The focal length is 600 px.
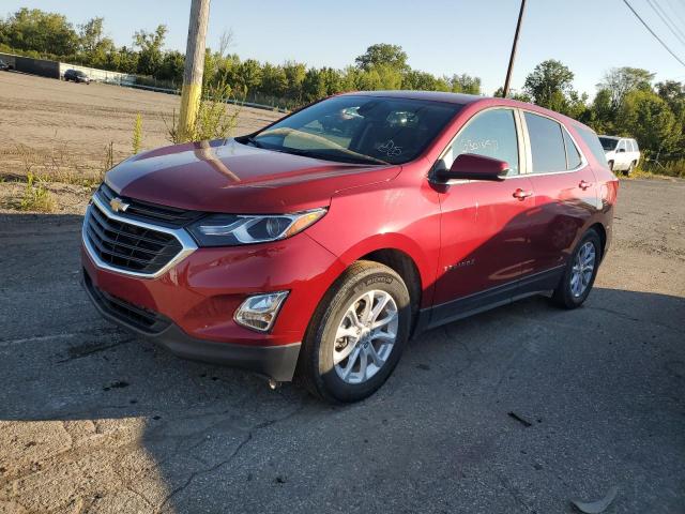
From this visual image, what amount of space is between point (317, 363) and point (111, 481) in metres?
1.11

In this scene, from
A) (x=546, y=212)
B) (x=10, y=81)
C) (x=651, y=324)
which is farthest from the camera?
(x=10, y=81)

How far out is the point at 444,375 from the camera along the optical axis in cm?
403

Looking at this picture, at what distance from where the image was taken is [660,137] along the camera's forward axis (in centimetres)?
4338

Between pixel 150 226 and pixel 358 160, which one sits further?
pixel 358 160

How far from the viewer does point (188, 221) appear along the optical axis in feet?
9.46

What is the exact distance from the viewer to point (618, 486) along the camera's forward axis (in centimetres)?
302

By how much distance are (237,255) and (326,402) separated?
3.43 feet

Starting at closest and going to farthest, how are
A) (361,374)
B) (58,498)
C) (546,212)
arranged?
(58,498) < (361,374) < (546,212)

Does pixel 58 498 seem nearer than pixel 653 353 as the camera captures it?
Yes

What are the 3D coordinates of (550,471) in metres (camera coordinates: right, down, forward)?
(1.07, 1.10, 3.07)

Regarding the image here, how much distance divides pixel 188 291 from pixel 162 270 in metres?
0.17

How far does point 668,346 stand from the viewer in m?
5.21

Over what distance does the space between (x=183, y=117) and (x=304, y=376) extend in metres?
5.79

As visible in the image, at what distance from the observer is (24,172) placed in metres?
8.30

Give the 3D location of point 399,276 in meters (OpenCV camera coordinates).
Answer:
(0.34, 0.12, 3.52)

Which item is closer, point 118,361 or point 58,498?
point 58,498

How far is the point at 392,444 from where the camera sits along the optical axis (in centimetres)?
311

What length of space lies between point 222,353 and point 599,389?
8.97 ft

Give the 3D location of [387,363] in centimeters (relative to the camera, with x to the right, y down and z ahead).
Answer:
(27, 64, 360)

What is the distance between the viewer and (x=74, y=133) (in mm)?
15102

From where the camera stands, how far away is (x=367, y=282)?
3264mm

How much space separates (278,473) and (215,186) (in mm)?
1425
